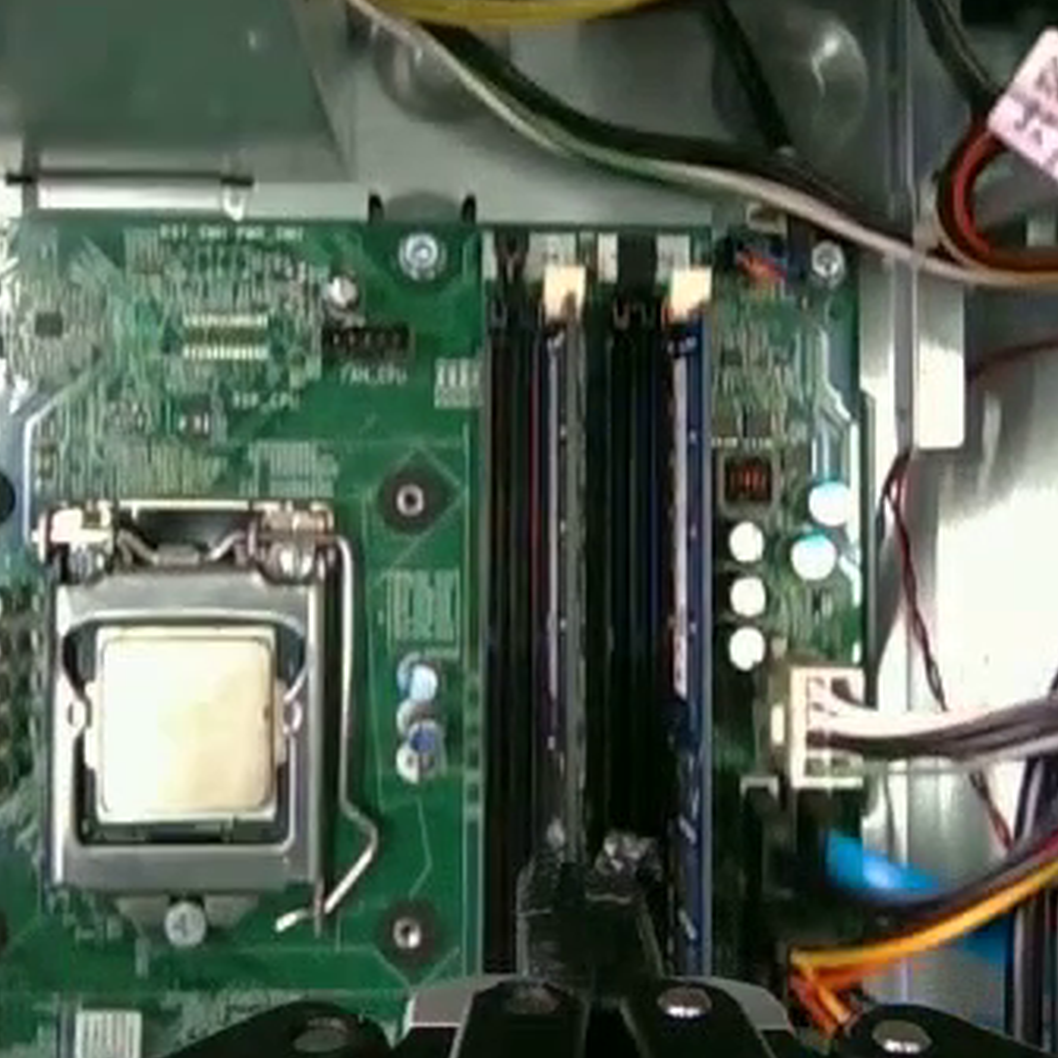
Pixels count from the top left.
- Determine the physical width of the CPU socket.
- 4.6 centimetres
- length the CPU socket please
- 6.5 centimetres
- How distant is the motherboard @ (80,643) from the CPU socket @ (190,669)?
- 1.9 centimetres
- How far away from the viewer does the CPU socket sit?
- 21.1 centimetres
